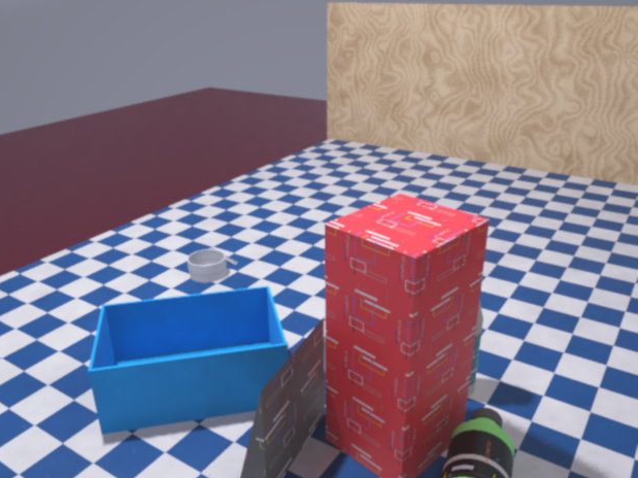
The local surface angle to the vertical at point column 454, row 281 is 0°.
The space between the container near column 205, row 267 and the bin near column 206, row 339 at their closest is 0.178 m.
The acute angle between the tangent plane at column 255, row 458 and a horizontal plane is 90°.
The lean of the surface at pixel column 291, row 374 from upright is 0°.
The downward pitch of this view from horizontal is 24°.
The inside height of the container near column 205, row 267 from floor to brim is 0.026 m.
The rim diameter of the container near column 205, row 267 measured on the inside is 0.056 m.
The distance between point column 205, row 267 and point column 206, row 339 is 0.182 m.
